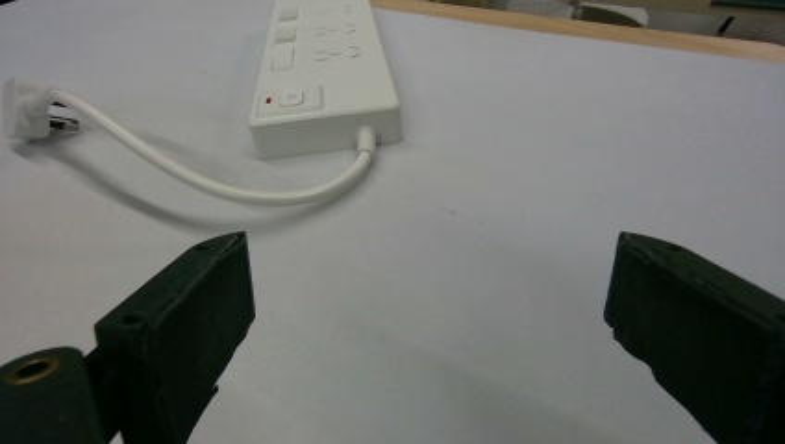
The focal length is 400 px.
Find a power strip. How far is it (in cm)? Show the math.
Location: (324, 91)
Opposite edges: (258, 81), (386, 65)
Size in pixels = sqrt((386 - 258)^2 + (81 - 65)^2) = 129 px
Actual size: about 8.3 cm
Depth = focal length * actual size / size in pixels = 400 * 8.3 / 129 = 25.7 cm
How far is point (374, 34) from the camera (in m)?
0.295
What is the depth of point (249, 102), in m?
0.287
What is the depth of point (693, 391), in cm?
7.2
